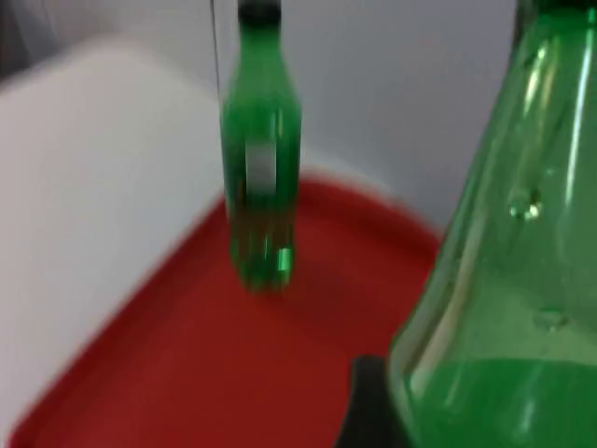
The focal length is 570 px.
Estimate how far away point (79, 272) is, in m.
0.559
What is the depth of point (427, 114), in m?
0.523
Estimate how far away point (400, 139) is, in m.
0.555
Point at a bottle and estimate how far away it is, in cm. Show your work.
Position in the image: (259, 120)
Edges: (222, 144), (299, 144)
Size in pixels = 299 - 222 = 77 px
Actual size ≈ 5.9 cm
Depth = focal length · actual size / size in pixels = 570 · 5.9 / 77 = 43.7 cm
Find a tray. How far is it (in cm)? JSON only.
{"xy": [203, 363], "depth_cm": 51.4}
